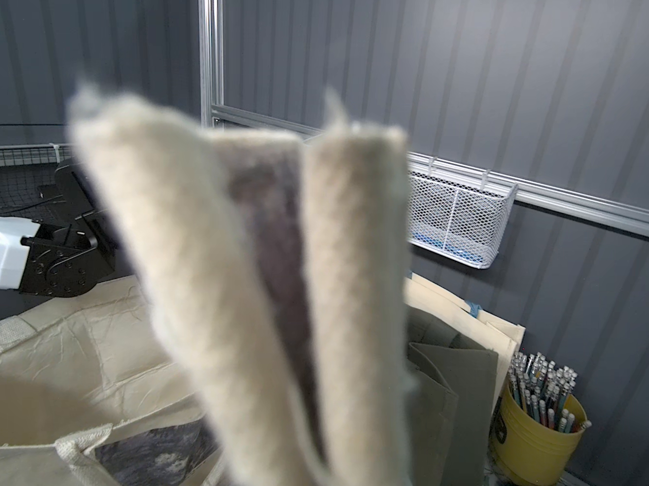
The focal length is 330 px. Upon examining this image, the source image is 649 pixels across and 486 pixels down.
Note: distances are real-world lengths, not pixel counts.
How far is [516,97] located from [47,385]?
2.506 feet

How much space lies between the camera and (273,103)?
796 mm

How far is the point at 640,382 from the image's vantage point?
48.8cm

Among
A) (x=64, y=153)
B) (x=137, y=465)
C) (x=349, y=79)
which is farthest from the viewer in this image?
(x=64, y=153)

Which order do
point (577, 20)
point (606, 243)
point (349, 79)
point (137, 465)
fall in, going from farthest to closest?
1. point (349, 79)
2. point (606, 243)
3. point (577, 20)
4. point (137, 465)

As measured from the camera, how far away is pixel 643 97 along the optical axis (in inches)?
15.43

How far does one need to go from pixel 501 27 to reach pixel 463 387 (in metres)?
0.495

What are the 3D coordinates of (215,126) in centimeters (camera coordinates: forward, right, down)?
(93.2, -30.4, -30.9)

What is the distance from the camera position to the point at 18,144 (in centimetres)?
66.3

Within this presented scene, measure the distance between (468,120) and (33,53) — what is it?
2.642ft

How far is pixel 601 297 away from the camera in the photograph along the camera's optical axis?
1.601ft

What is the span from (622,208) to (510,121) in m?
0.197

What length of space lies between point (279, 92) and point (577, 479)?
82.5 cm

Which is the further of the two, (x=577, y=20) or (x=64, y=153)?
(x=64, y=153)

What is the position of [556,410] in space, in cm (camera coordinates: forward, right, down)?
(48.8, 35.7, 23.8)

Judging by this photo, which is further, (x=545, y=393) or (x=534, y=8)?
(x=545, y=393)

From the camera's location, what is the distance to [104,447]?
1.026ft

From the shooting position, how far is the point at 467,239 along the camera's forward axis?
19.80 inches

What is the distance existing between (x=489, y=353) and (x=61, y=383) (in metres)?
0.563

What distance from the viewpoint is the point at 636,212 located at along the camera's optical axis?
0.418 m

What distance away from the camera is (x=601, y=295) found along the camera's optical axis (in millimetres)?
487

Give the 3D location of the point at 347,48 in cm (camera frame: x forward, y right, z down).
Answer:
(63.6, 4.7, -36.9)

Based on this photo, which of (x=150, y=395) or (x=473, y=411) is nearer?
(x=473, y=411)
